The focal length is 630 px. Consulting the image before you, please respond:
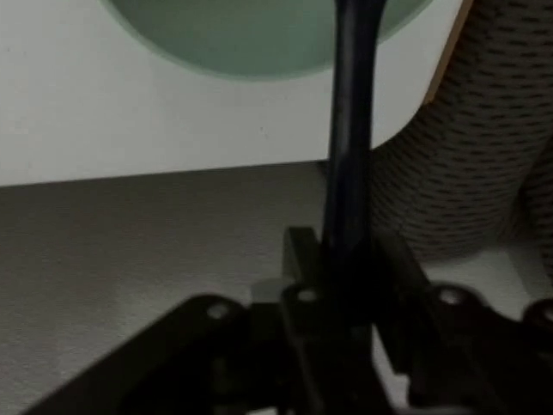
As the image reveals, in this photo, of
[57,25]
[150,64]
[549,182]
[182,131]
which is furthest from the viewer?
[549,182]

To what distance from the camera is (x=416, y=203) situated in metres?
0.594

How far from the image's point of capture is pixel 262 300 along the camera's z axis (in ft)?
0.439

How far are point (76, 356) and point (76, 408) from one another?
1.541 ft

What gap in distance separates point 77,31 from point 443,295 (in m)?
0.231

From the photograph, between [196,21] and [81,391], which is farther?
[196,21]

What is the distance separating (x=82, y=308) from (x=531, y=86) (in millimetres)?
414

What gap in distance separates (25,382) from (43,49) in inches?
12.43

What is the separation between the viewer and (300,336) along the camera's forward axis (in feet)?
0.352

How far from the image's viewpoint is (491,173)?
566 millimetres

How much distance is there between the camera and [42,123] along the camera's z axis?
1.072ft

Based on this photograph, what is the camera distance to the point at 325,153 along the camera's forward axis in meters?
0.406

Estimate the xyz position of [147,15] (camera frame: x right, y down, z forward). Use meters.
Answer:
(-0.049, -0.072, 0.234)

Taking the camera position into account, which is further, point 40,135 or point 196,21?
point 40,135

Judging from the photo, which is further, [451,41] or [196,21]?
[451,41]

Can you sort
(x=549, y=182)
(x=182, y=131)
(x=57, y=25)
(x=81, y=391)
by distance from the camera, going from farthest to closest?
(x=549, y=182)
(x=182, y=131)
(x=57, y=25)
(x=81, y=391)

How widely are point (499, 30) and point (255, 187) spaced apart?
30.0cm

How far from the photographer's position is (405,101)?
391mm

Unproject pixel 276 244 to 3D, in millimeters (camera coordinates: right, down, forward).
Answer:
(-1, 38, 644)

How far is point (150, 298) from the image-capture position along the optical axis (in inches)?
22.71

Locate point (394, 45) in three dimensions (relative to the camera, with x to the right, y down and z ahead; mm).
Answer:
(66, -90, 356)

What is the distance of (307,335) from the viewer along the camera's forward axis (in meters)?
0.107
